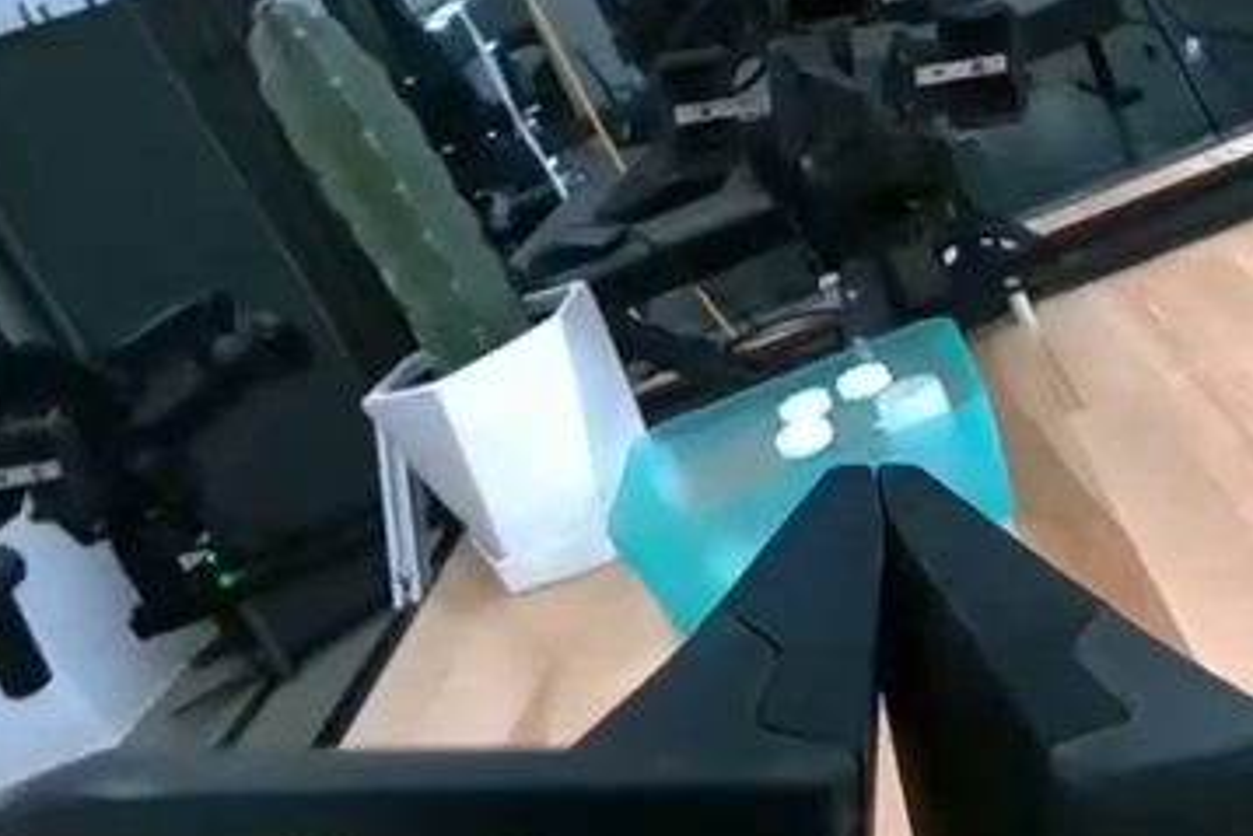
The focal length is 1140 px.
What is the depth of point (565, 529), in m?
0.638
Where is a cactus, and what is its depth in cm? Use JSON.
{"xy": [372, 159], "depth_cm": 61.4}
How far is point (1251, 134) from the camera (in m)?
0.879
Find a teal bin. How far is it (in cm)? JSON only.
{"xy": [712, 449], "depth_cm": 60.3}
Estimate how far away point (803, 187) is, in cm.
75.6
